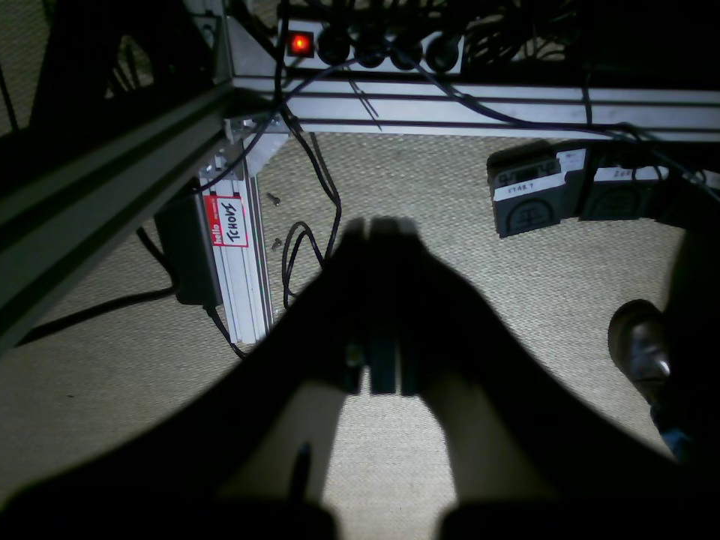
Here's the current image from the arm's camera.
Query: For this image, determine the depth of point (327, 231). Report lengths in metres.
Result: The depth is 0.675 m.
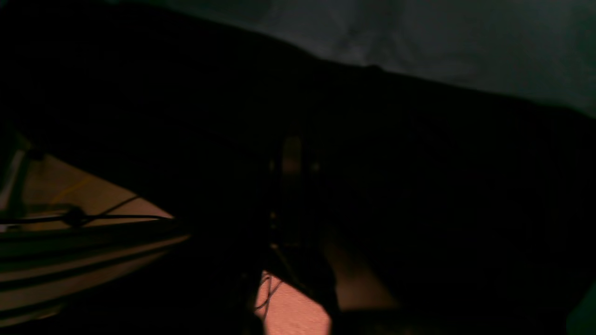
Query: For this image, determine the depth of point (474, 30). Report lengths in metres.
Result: The depth is 0.214 m.
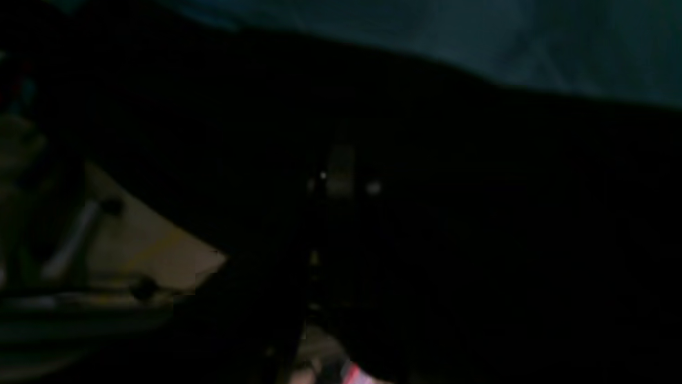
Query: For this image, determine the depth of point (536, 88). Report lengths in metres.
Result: The depth is 0.234 m.
